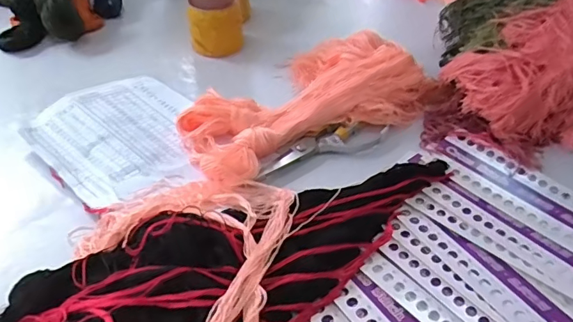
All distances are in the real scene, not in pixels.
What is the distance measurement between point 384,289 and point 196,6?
50.1cm

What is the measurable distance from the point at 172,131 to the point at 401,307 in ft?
1.171

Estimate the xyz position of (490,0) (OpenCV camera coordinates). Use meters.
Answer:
(0.285, -0.224, 0.668)

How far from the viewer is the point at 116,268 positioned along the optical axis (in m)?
0.446

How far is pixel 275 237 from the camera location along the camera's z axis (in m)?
0.472

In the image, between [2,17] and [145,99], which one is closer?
[145,99]

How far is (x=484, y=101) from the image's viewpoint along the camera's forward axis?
1.996 ft

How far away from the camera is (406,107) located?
67.6cm

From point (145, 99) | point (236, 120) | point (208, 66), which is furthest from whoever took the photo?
point (208, 66)

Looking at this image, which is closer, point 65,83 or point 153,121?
point 153,121

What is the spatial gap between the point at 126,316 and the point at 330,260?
197 mm

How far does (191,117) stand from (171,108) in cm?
7.1

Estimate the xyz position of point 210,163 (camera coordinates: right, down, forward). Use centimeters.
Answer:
(-8.8, 0.3, 55.6)

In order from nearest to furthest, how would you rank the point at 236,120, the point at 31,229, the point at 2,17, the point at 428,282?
the point at 428,282 < the point at 31,229 < the point at 236,120 < the point at 2,17

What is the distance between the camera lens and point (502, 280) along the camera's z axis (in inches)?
18.40

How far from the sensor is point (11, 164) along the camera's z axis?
0.609 meters

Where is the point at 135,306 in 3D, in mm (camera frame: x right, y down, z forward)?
(-127, 122, 401)

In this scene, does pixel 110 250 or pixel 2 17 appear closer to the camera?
pixel 110 250

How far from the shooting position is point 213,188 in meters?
0.545

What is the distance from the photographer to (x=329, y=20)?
0.906 m

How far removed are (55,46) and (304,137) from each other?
18.68 inches

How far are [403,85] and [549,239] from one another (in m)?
0.264

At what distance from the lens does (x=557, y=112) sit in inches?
23.83
